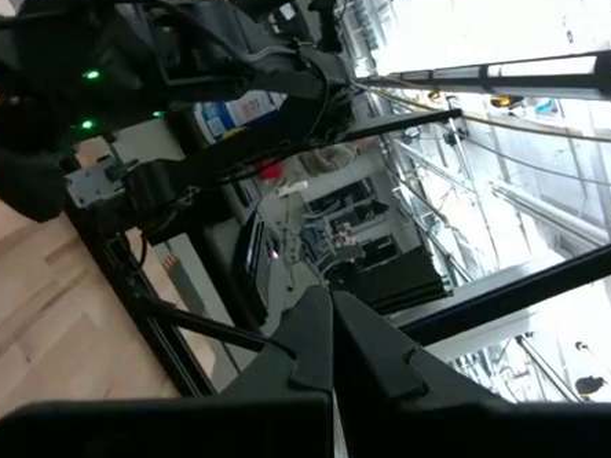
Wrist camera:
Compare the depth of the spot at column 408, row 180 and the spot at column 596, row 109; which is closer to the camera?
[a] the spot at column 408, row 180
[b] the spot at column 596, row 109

b

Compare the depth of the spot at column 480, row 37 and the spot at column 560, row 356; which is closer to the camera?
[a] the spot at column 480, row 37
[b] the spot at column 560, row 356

a

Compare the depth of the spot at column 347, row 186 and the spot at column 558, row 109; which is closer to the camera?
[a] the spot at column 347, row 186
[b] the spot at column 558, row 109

b

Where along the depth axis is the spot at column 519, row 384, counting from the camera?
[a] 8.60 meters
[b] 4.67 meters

b

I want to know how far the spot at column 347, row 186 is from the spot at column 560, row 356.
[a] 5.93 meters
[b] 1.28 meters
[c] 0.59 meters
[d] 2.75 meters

d

